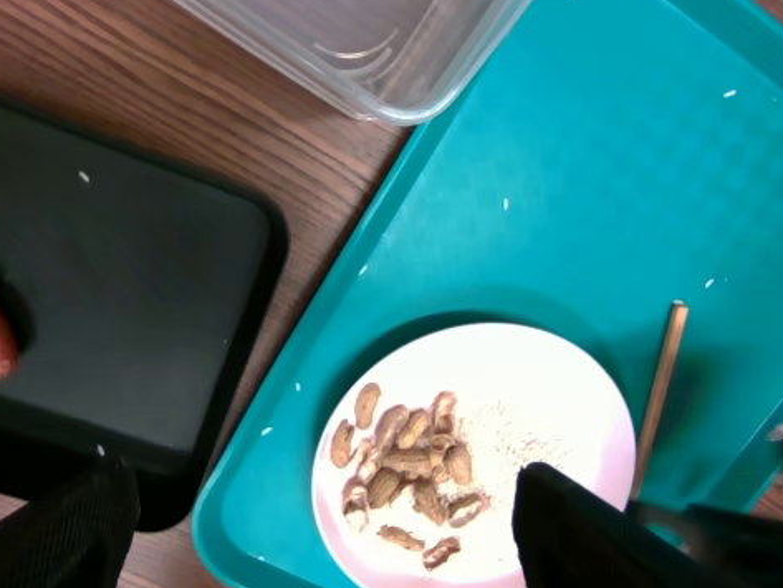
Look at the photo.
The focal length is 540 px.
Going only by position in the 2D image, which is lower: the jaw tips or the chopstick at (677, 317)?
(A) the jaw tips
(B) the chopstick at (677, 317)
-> (A) the jaw tips
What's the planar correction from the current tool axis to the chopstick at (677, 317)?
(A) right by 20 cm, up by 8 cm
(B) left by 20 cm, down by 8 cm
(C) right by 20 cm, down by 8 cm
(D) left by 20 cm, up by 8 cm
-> (C) right by 20 cm, down by 8 cm
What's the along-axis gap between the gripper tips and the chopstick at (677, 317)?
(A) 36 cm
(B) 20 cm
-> (B) 20 cm
